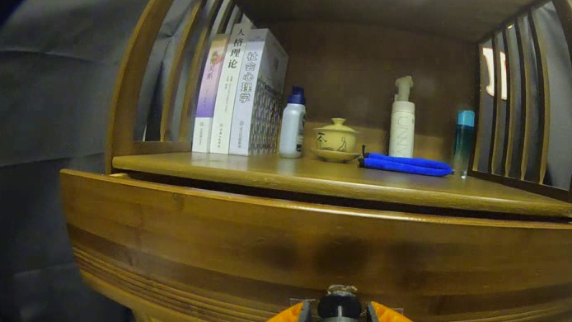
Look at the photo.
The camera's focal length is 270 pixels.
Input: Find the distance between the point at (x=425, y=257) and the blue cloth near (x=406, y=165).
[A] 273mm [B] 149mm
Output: A
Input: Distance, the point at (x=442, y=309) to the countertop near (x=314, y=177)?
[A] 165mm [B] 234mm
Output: A
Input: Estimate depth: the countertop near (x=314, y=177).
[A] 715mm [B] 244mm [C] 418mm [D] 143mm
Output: B
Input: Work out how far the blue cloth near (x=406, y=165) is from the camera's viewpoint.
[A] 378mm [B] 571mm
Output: A
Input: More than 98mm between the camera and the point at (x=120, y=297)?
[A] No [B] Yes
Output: B
